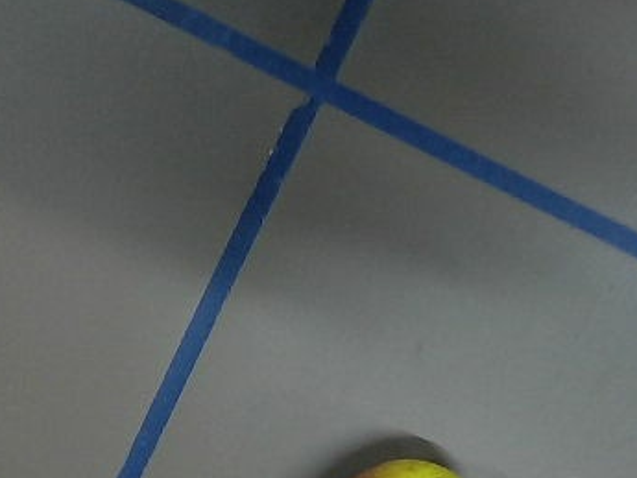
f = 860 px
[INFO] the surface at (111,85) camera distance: 36.8 centimeters
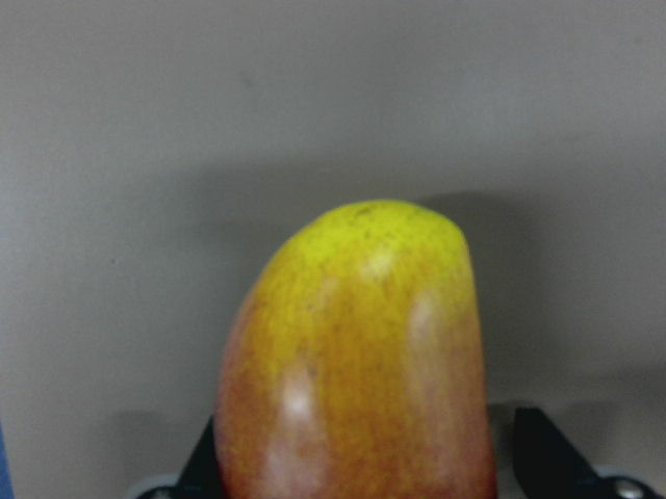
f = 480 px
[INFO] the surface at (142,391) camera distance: 14.3 centimeters
